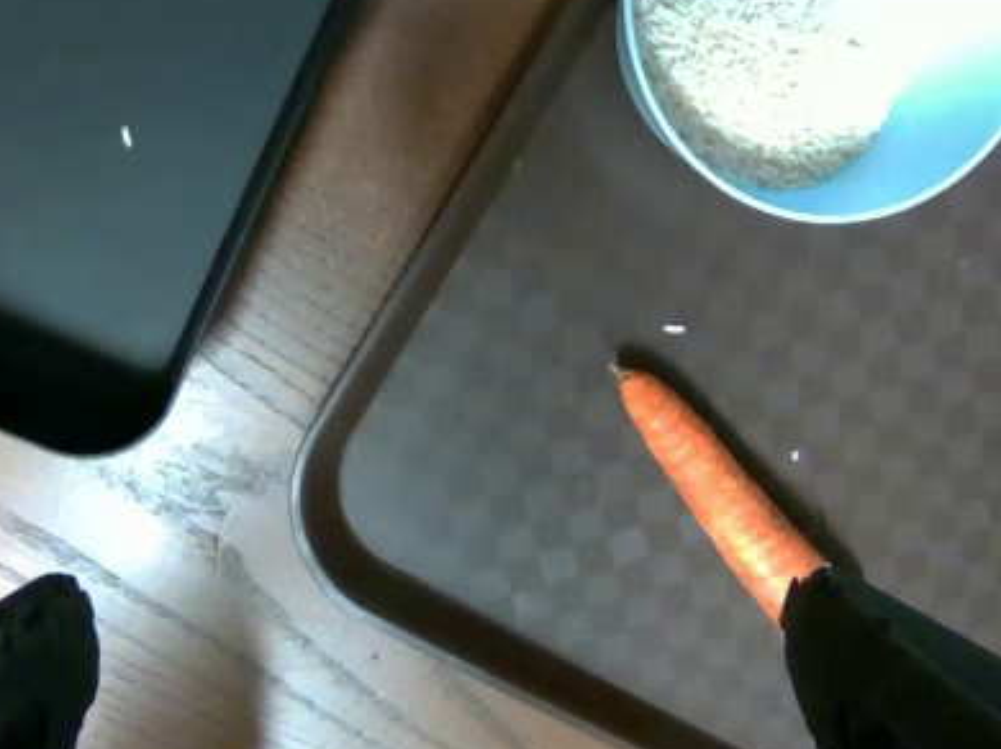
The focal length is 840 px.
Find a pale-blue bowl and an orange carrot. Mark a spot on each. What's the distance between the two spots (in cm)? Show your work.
Pale-blue bowl: pixel (843, 29), depth ≈ 25.4 cm
Orange carrot: pixel (719, 491), depth ≈ 26.5 cm
Difference in the image plane ≈ 14.8 cm
Depth difference = 26.5 − 25.4 = 1.1 cm
Total distance = √(difference in the image plane² + depth difference²) = √(14.8² + 1.1²) = 14.8 cm
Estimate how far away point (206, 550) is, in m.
0.279
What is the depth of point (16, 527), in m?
0.273
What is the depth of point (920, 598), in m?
0.300
